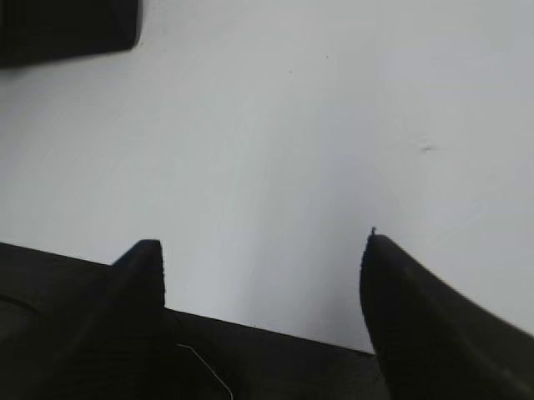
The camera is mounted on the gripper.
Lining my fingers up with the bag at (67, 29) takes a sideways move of seven inches left.
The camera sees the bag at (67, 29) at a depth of fifteen inches.
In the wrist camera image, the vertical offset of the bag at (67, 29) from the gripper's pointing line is two inches up.
